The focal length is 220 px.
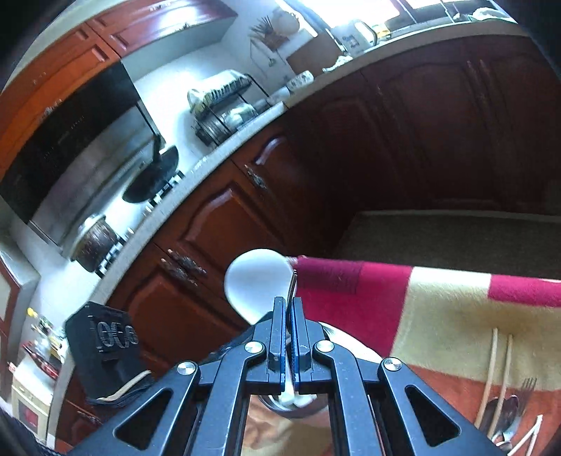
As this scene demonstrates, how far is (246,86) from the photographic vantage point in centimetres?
109.5

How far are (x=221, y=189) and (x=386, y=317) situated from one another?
0.669m

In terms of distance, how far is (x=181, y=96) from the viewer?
1021 millimetres

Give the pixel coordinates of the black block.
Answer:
[105, 347]

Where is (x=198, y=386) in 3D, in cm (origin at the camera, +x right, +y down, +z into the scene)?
(-3.0, 5.0, 6.3)

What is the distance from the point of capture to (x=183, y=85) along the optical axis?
101.5cm

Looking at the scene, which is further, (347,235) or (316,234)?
(347,235)

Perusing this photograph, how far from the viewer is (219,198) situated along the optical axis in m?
0.721

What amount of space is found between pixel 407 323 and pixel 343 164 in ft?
2.947

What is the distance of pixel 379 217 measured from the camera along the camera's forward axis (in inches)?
42.87

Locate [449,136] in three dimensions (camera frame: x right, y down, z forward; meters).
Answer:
(0.583, -0.391, 0.507)

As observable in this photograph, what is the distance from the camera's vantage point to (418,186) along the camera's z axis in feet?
2.553

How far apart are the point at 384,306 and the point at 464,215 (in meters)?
0.864

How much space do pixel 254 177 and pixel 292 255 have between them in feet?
1.202

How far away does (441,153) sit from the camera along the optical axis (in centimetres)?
58.1

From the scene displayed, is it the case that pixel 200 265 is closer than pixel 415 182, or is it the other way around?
pixel 200 265

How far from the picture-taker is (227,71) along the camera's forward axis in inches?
39.50

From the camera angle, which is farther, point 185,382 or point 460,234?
point 460,234
